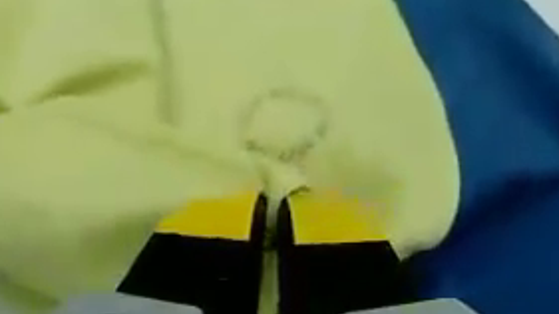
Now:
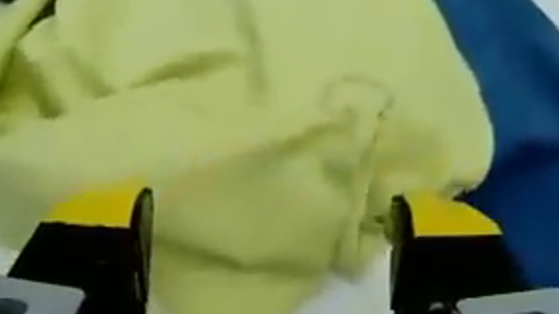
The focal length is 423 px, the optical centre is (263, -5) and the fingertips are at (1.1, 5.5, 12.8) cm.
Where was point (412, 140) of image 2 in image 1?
[354, 175]
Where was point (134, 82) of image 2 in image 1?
[34, 96]
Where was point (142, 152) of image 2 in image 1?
[33, 181]
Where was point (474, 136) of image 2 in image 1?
[437, 169]
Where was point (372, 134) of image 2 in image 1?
[301, 167]
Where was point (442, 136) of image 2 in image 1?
[394, 169]
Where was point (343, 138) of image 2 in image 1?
[266, 171]
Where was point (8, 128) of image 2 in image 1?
out of view
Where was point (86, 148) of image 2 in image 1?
out of view
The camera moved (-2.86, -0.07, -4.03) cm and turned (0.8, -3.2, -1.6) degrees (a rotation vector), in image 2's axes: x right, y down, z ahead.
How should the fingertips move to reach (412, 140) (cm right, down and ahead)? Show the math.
Same point in image 1: (354, 175)
Lens distortion: large, but it mostly cancels out here
With the camera's turn undone = (354, 175) rotated by (-0.8, 3.2, 1.6) degrees = (374, 187)
Disparity in y = 187 - 140 = 47 px
Pixels from centre = 187 - (-5) = 192 px
Depth = (focal length × move down - pixels from centre × move ahead) / disparity = (423 × (-0.07) - 192 × (-4.03)) / 47 = (-29.61 - (-773.76)) / 47 = 744.15 / 47 = 15.8 cm
Right of the camera ≈ 6.1 cm
Down from the camera ≈ 5.9 cm
Offset = (right, down, depth) - fingertips = (6.1, 5.9, 15.8) - (1.1, 5.5, 12.8) = (5.0, 0.4, 3.0) cm
Between the fingers? no
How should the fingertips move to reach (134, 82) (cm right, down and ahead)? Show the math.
Same point in image 1: (34, 96)
Lens distortion: too large to triangulate
Estimated depth ≈ 21.8 cm
Right of the camera ≈ -7.0 cm
Down from the camera ≈ 4.7 cm
Offset = (right, down, depth) - fingertips = (-7.0, 4.7, 21.8) - (1.1, 5.5, 12.8) = (-8.1, -0.8, 9.0) cm
Between the fingers? no
